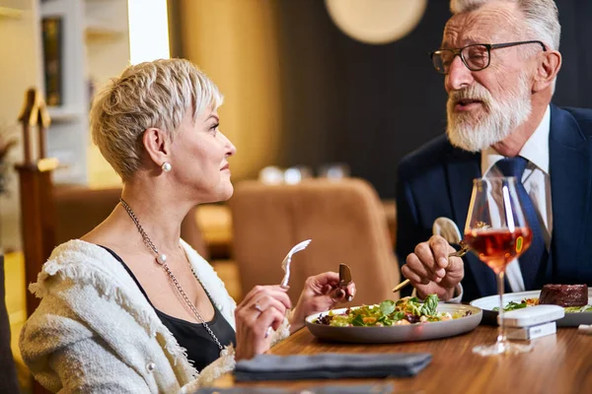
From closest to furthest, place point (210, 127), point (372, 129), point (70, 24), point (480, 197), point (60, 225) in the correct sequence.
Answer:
point (480, 197) < point (210, 127) < point (60, 225) < point (70, 24) < point (372, 129)

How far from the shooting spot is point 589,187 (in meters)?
2.04

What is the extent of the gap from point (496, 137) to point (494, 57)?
196 millimetres

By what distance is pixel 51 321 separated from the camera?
1590 millimetres

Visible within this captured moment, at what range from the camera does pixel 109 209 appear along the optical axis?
10.2ft

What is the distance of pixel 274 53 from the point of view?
24.0 ft

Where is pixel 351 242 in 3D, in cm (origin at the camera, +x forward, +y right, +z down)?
(345, 23, 19)

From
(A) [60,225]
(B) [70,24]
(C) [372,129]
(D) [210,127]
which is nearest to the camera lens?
(D) [210,127]

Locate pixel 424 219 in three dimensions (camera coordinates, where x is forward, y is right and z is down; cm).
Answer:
(221, 34, 6)

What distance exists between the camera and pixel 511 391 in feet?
3.34

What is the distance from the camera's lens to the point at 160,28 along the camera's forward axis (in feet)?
19.1

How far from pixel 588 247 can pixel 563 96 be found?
4622 millimetres

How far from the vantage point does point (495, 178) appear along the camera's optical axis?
4.24 feet

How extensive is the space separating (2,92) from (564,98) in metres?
4.20

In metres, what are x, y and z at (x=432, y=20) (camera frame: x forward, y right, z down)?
(6.84, 1.10, -1.43)

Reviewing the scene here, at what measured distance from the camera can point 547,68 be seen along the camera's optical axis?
2.11m

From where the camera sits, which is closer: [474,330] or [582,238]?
[474,330]

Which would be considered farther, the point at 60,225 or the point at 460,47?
the point at 60,225

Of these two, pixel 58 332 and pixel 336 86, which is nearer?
pixel 58 332

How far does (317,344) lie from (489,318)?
1.06 feet

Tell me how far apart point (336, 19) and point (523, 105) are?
5.15 metres

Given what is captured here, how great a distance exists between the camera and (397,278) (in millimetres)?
3641

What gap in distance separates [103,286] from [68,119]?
2.86 metres
